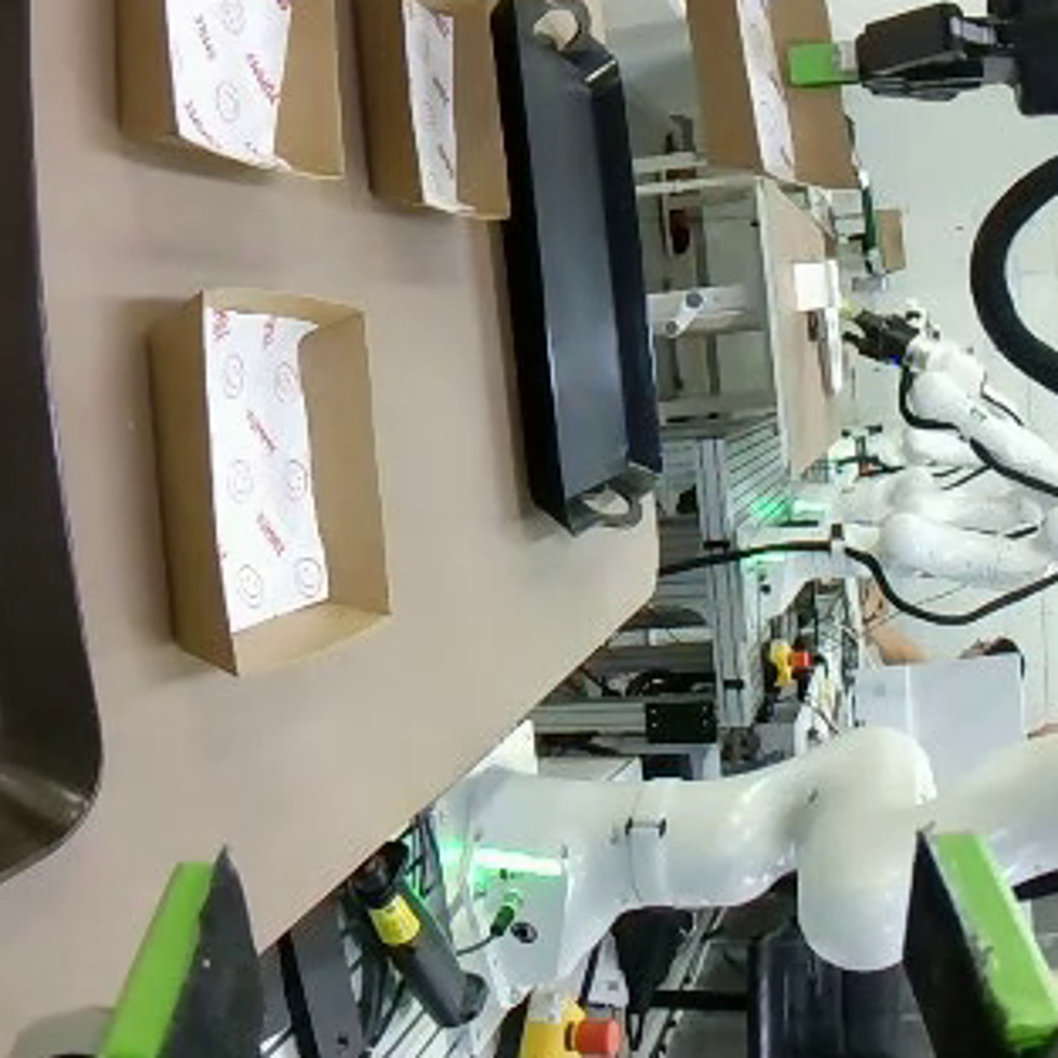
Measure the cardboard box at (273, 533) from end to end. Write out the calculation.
Real size: about 15.5 cm
Endpoints: (253, 293), (284, 663)
Size in the image = sqrt((284 - 253)^2 + (663 - 293)^2) = 371 px
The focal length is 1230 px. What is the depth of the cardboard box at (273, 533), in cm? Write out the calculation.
Distance = focal length * real size / size in the image = 1230 * 15.5 / 371 = 51.4 cm
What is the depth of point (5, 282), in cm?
33.3
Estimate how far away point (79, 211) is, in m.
0.399
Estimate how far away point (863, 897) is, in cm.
88.6
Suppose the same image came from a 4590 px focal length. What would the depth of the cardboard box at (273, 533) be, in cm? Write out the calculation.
Distance = focal length * real size / size in the image = 4590 * 15.5 / 371 = 191.8 cm
